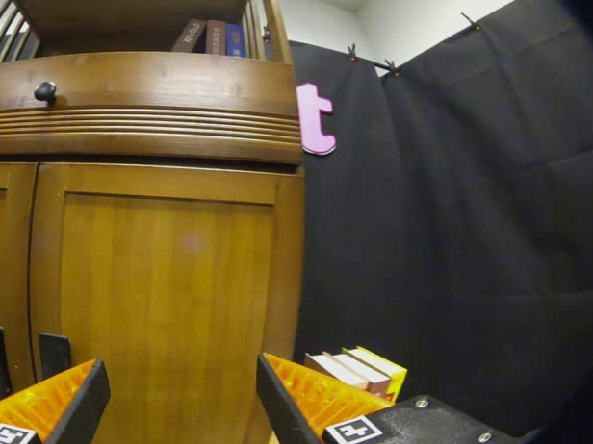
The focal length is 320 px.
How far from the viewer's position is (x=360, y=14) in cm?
193.8

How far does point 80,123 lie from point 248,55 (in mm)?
461

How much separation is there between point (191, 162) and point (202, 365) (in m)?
0.25

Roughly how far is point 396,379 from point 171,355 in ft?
1.38

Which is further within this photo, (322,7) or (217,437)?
(322,7)

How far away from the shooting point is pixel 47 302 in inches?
9.18

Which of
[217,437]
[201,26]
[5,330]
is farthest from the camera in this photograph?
[201,26]

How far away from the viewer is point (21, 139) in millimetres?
224

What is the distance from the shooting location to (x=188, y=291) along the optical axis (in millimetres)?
291

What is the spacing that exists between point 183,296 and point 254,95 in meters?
0.28

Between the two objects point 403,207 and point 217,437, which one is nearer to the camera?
point 217,437

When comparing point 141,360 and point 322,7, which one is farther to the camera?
point 322,7

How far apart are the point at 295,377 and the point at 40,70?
44.8cm

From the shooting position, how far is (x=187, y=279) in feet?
0.95

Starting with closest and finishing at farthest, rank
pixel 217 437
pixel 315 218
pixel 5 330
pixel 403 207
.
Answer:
1. pixel 5 330
2. pixel 217 437
3. pixel 315 218
4. pixel 403 207

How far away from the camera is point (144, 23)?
610 mm

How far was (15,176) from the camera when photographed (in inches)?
8.78

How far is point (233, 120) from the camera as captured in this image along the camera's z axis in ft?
1.08

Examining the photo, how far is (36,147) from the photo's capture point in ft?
0.76

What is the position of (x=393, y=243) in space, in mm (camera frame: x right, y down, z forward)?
(366, 88, 1106)

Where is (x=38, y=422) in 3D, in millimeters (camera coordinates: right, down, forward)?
(-80, 87, 58)

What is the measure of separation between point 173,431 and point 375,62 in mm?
1579

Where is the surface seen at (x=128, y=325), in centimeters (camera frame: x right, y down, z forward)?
(-16.4, 12.6, 26.6)
